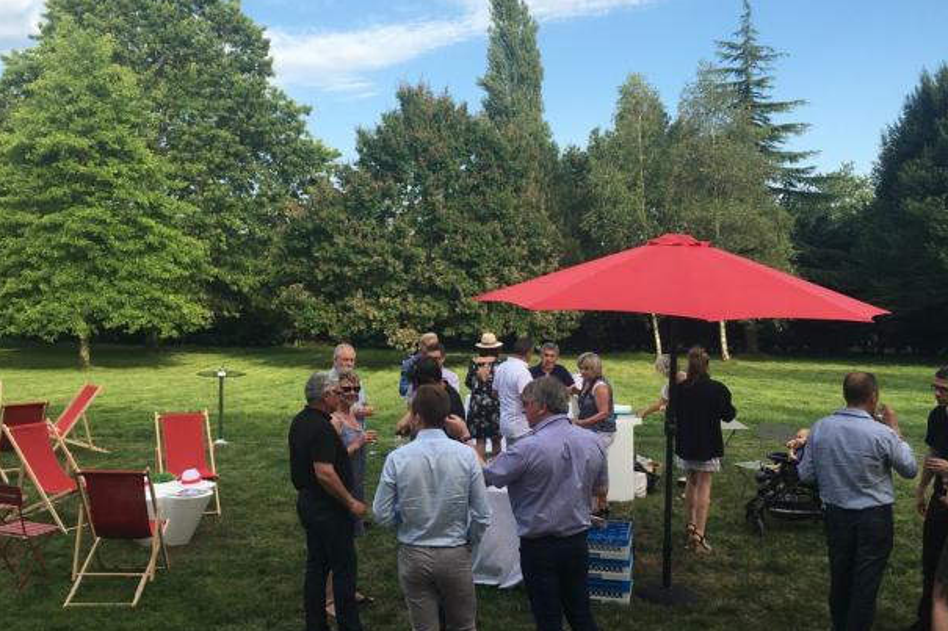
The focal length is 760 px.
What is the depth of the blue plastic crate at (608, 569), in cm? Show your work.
Endpoints: (588, 567), (632, 570)
Physical size ≈ 33.3 cm
Size in the image = √((632 − 588)² + (570 − 567)²) = 44 px
Depth = focal length × physical size / size in the image = 760 × 33.3 / 44 = 575.2 cm
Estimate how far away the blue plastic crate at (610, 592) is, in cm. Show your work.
Endpoints: (588, 588), (632, 592)
Physical size ≈ 33.9 cm
Size in the image = √((632 − 588)² + (592 − 588)²) = 44 px
Depth = focal length × physical size / size in the image = 760 × 33.9 / 44 = 585.5 cm
